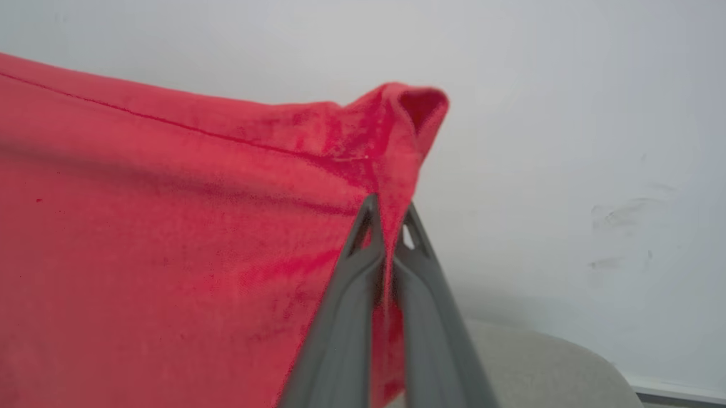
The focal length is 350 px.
How far does the camera sit from the surface at (638, 206)?
a) 8 in
b) 24 in
c) 17 in
d) 12 in
c)

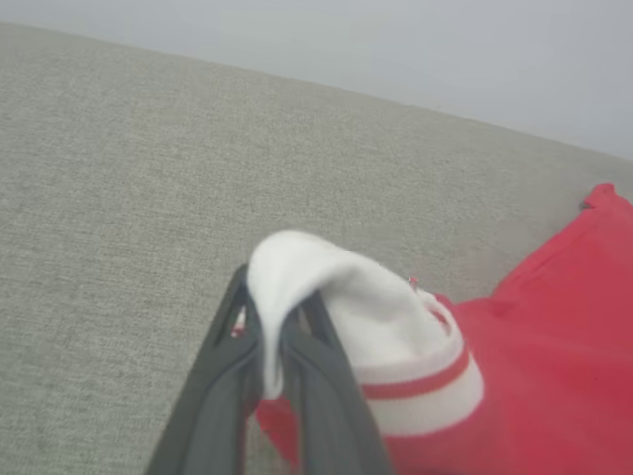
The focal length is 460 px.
How far does the camera sit from the surface at (85, 60)?
a) 23 in
b) 15 in
b)

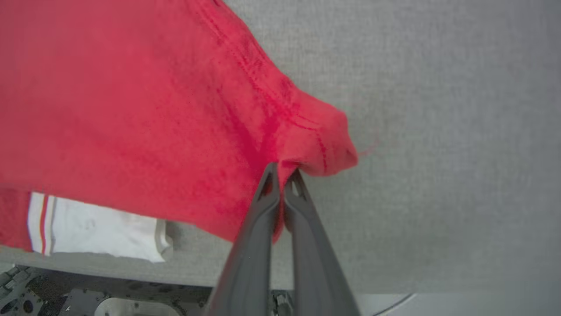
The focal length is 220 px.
How far does the camera sit from the surface at (424, 204)?
a) 3 in
b) 6 in
b)

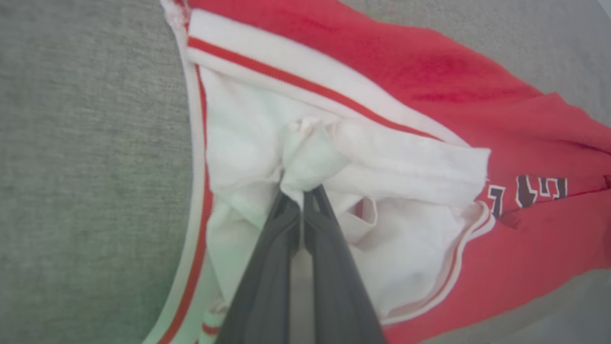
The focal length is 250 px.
How far does the camera sit from the surface at (231, 146)?
a) 7 in
b) 4 in
b)

